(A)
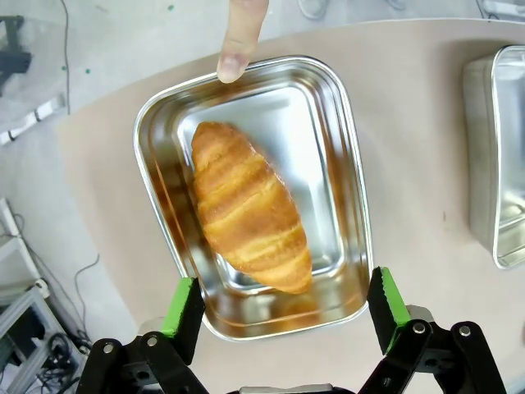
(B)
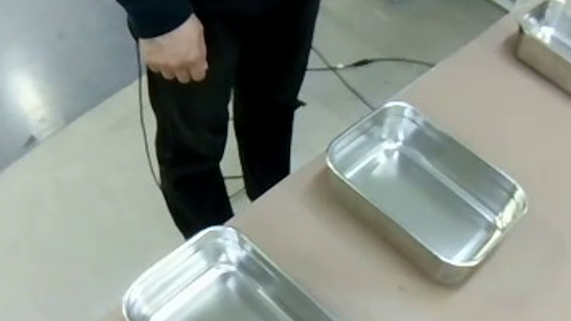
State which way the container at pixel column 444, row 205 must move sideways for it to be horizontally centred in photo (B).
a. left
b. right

a

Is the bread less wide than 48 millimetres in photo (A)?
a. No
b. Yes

a

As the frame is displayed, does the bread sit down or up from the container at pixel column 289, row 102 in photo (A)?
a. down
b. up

a

